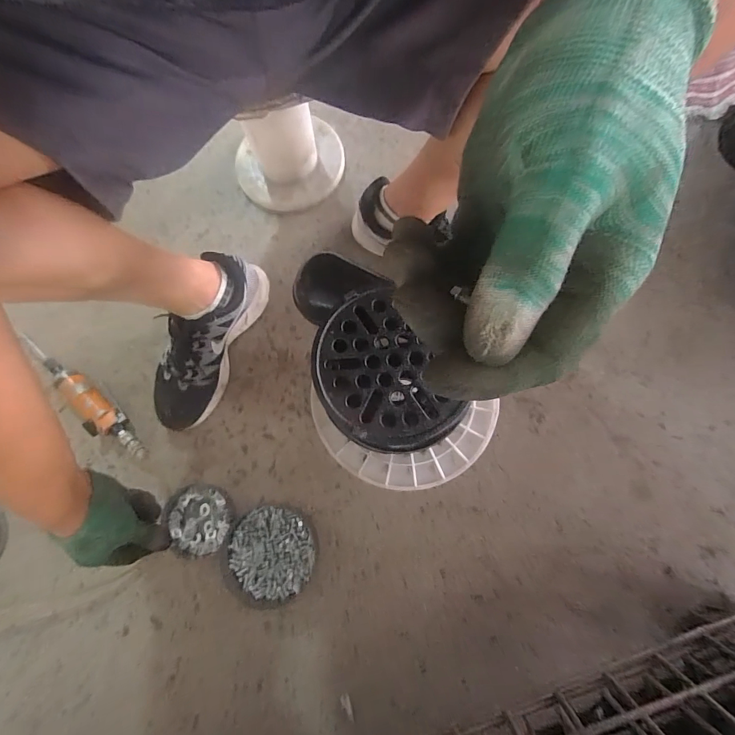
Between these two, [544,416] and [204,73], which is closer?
[204,73]

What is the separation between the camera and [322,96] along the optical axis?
40.4 centimetres

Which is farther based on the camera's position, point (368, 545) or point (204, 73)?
point (368, 545)

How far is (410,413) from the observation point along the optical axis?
0.303m

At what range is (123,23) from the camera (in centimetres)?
28.7

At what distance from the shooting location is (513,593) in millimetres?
540

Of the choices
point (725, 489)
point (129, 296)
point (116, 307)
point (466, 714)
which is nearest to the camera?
point (129, 296)

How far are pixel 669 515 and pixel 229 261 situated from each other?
2.489 ft

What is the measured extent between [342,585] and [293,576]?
7.3 cm

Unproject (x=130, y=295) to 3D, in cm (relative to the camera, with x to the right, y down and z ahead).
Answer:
(-27.8, -8.5, 44.3)

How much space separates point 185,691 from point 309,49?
80.3 centimetres

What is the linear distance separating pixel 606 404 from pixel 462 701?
47.0 centimetres

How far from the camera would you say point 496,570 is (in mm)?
549

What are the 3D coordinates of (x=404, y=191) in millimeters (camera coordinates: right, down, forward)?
(52, -245, 525)

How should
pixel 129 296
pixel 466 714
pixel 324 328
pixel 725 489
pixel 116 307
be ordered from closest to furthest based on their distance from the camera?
pixel 324 328 → pixel 129 296 → pixel 466 714 → pixel 725 489 → pixel 116 307

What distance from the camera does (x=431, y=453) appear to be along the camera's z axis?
0.382m

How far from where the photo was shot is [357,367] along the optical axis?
0.313 meters

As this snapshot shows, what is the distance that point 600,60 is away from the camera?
4.35 inches

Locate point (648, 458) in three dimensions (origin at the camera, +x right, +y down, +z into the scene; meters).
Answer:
(0.421, 0.136, 0.564)

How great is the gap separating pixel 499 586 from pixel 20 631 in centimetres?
70.4

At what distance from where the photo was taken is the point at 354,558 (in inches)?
22.17

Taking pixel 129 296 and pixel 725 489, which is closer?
pixel 129 296

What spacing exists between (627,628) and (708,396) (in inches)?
14.46
